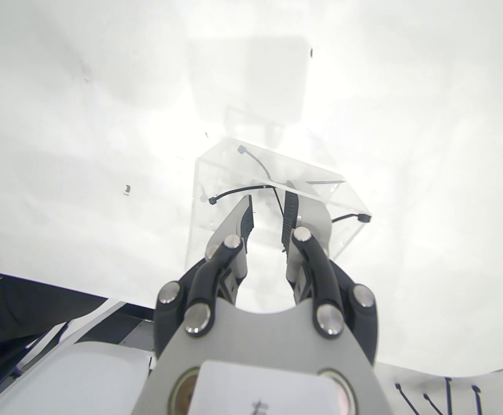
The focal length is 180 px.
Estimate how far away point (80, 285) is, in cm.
23.7
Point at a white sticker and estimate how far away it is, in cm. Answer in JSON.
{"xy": [226, 388], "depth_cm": 4.5}
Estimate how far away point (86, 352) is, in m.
0.26
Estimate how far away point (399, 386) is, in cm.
206.0
